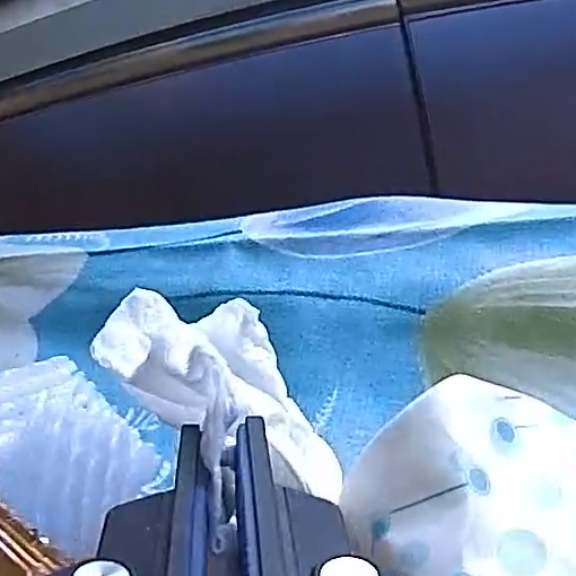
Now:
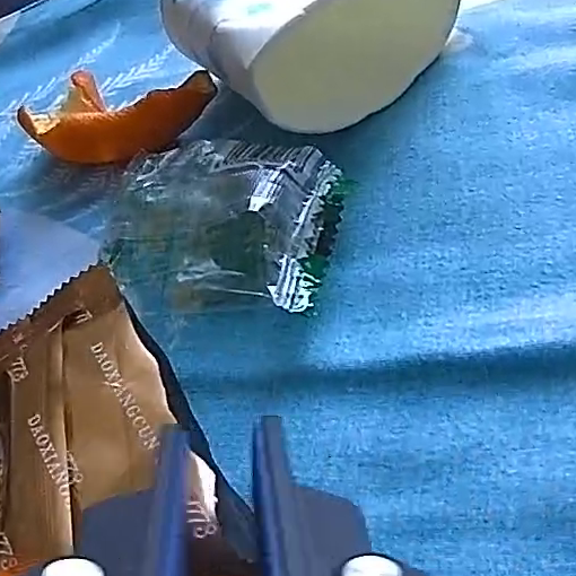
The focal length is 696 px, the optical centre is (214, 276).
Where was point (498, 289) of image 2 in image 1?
out of view
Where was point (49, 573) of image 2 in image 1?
on the gripper
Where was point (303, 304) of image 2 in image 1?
out of view
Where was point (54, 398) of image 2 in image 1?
out of view
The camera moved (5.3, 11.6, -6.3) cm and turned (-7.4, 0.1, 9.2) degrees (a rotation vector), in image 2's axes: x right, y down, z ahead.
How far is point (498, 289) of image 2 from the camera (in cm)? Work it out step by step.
Match in image 1: out of view, so can't triangulate
Estimated depth ~ 13.8 cm
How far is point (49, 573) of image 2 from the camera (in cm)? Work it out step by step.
Match in image 1: it moves with the camera, so can't triangulate
Estimated depth ~ 7.5 cm
